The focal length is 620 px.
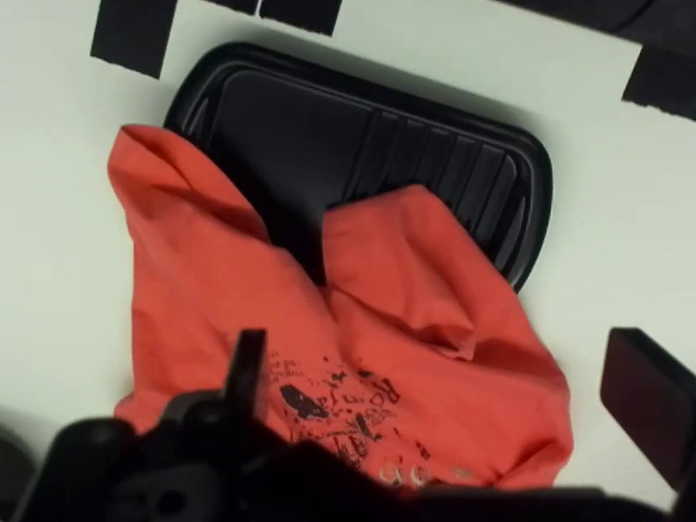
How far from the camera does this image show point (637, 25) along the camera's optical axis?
40.1cm

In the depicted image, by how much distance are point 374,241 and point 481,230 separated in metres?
0.076

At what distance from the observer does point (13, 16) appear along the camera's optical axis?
0.420m

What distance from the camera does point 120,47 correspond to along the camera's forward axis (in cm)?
42.2

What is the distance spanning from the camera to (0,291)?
475 millimetres

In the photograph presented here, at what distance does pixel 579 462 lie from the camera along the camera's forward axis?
491 millimetres

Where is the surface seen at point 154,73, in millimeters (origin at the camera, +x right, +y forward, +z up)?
(-134, 425, 130)

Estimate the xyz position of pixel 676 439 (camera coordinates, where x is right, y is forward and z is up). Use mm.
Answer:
(68, 132, -37)

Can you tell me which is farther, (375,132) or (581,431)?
(581,431)

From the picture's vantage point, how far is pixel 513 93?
1.364 feet

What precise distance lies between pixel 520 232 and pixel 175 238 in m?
0.222

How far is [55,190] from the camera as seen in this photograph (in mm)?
450

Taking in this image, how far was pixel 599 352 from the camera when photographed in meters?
0.462

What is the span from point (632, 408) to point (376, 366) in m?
0.279

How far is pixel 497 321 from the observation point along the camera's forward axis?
42.5 centimetres

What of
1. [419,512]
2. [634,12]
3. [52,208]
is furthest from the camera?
[52,208]

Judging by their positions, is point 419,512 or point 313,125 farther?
point 313,125

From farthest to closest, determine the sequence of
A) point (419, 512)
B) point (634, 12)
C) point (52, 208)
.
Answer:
point (52, 208), point (634, 12), point (419, 512)

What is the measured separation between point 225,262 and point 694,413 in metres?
0.304

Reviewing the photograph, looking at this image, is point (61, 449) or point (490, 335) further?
point (490, 335)

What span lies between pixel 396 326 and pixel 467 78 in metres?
0.170

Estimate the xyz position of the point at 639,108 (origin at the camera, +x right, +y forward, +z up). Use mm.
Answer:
(186, 414, 98)

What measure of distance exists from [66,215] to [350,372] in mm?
241
